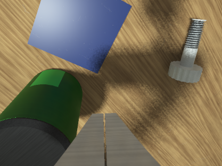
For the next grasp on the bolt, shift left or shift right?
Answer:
Right
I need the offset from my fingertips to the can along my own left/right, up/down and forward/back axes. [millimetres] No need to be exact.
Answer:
Left 51mm, then down 15mm, then forward 6mm
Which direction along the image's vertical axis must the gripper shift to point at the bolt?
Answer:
Up
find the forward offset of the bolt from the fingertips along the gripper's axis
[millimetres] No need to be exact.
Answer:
95mm
